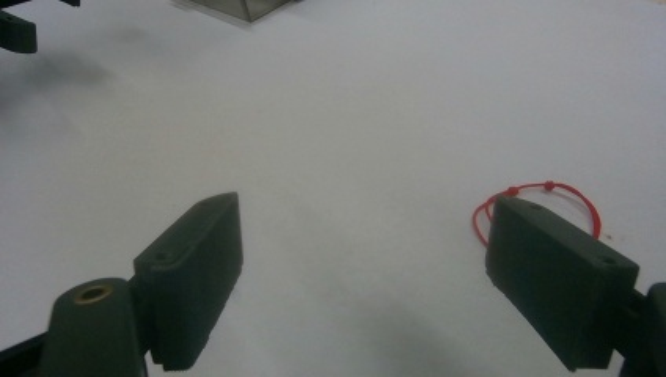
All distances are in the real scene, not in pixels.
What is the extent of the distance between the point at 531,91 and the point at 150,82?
0.293 meters

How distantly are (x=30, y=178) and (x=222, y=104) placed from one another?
0.428 ft

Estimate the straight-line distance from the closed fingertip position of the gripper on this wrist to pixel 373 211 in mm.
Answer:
71

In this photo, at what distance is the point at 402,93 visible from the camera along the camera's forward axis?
9.63 inches

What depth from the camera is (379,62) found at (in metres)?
0.272

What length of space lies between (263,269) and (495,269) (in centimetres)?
10.8

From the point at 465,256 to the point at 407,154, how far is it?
0.071 m

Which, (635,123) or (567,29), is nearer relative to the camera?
(635,123)

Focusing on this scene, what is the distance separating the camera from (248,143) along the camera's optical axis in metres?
0.223

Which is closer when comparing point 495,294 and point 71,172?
point 495,294

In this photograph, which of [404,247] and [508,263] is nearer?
[508,263]

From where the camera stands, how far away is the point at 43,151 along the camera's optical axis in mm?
234

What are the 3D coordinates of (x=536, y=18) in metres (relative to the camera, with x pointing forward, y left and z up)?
(0.298, -0.179, 0.150)

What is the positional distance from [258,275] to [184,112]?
0.149m

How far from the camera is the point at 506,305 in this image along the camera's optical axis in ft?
0.479

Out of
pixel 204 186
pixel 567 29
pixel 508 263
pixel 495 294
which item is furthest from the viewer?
pixel 567 29

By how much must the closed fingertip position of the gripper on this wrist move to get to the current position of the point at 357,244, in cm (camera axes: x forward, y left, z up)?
(5.8, -0.4, -2.1)

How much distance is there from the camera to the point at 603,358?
0.220 feet

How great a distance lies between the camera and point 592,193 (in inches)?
7.04

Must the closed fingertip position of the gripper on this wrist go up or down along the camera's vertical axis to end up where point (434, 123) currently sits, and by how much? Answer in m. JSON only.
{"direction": "up", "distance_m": 0.049}

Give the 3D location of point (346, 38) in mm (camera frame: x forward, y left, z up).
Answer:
(300, -12, 132)

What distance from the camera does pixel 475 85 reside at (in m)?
0.244

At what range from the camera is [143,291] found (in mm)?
62

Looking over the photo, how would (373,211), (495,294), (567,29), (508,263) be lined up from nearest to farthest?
(508,263) → (495,294) → (373,211) → (567,29)

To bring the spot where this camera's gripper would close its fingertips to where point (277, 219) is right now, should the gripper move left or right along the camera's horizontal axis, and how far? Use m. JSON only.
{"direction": "left", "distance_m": 0.038}

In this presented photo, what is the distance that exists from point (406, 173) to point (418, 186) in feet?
0.037

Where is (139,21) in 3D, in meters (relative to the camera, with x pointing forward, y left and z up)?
(0.356, 0.203, 0.176)
